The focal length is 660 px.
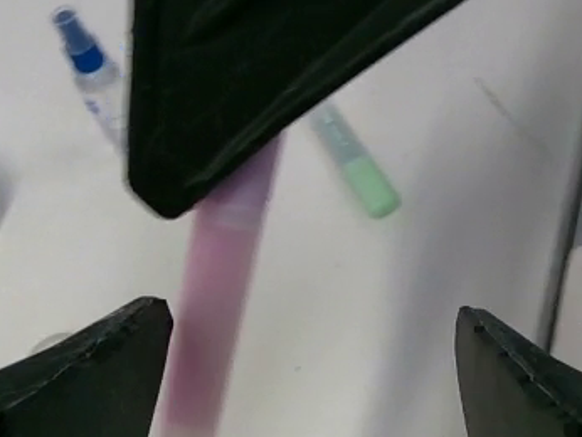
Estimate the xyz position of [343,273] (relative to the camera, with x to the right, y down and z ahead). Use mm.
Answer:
(36, 37, 447)

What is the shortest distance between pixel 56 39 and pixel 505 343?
56.8cm

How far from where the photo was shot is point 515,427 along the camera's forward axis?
0.303 feet

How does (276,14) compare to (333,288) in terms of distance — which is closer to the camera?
(276,14)

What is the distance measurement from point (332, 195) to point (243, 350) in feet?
0.423

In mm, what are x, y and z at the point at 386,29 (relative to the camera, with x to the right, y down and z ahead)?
(18, -35, 122)

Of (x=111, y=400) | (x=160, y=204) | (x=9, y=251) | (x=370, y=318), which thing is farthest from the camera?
(x=9, y=251)

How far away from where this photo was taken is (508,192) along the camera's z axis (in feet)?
1.515

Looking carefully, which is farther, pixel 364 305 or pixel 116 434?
pixel 364 305

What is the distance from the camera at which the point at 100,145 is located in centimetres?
52.9

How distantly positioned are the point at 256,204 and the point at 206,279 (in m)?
0.022

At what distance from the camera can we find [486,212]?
45.6 cm

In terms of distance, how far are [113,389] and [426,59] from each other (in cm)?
46.8

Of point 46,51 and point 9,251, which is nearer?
point 9,251

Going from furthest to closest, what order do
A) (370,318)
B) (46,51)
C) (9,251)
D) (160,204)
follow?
(46,51) > (9,251) > (370,318) > (160,204)

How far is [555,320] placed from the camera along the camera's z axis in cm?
41.0

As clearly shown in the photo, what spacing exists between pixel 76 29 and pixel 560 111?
1.135ft

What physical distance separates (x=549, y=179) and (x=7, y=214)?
39.9cm

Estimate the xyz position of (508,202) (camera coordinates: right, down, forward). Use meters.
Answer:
(0.154, -0.011, 0.458)

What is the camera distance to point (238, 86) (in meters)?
0.128

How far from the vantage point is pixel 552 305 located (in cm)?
41.8

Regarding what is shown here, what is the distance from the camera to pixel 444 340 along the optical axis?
414 mm

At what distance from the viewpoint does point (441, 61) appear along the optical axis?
529 mm
